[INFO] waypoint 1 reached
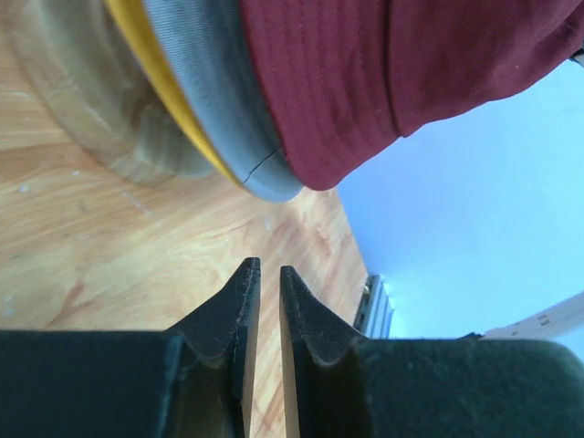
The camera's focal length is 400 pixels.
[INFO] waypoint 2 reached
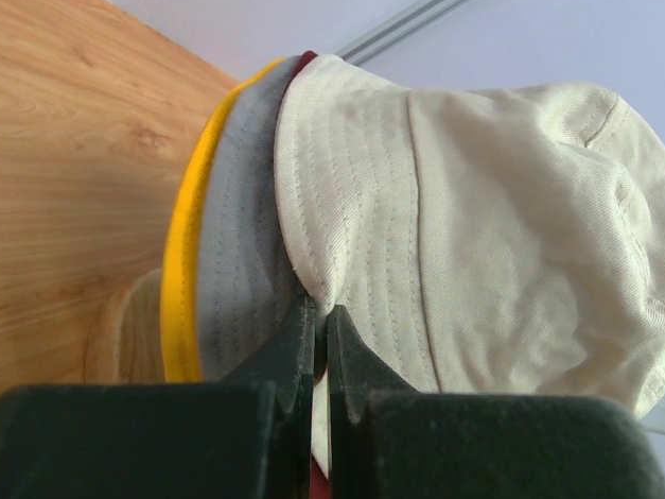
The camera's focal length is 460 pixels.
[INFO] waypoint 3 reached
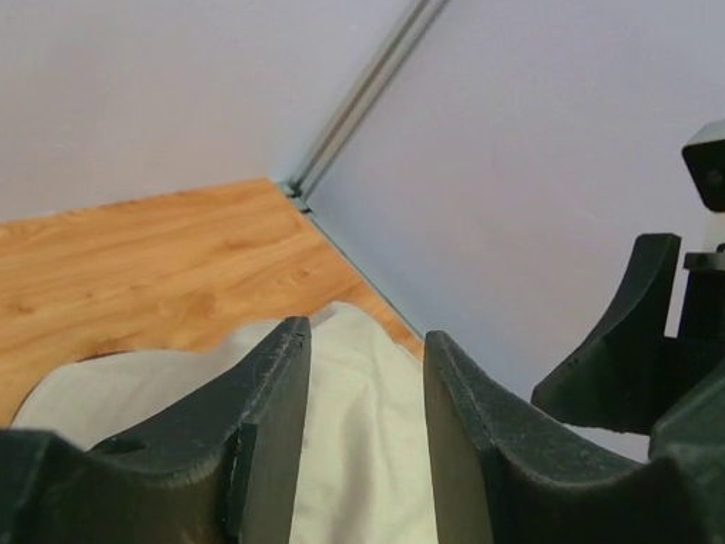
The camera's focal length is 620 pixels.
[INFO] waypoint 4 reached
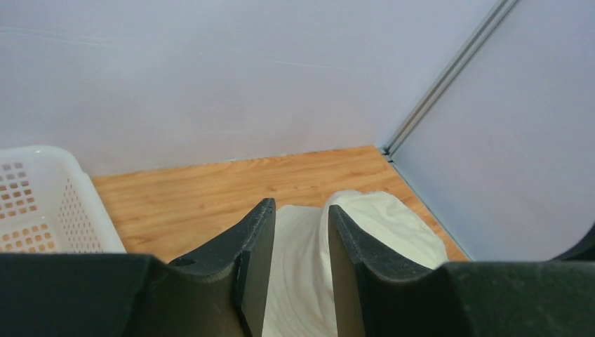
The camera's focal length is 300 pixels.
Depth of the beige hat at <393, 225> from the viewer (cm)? Approximately 32.4 centimetres.
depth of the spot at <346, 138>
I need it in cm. Approximately 80.2 centimetres.
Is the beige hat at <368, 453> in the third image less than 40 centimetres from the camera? Yep.
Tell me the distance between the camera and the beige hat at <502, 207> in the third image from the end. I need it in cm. Approximately 16.3 centimetres.
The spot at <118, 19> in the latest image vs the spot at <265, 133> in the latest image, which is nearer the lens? The spot at <118, 19> in the latest image.
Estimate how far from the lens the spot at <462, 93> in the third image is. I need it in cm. Approximately 76.1 centimetres.
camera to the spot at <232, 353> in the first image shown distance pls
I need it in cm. Approximately 6.9 centimetres.
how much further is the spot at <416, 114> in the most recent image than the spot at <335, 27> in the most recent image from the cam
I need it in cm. Approximately 35.2 centimetres.
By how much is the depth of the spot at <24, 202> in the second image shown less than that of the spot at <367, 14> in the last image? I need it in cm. 28.7 centimetres.
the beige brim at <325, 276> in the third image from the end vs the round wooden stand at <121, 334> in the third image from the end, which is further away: The round wooden stand.
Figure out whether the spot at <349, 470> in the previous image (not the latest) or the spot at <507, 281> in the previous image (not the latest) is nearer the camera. The spot at <349, 470> in the previous image (not the latest).
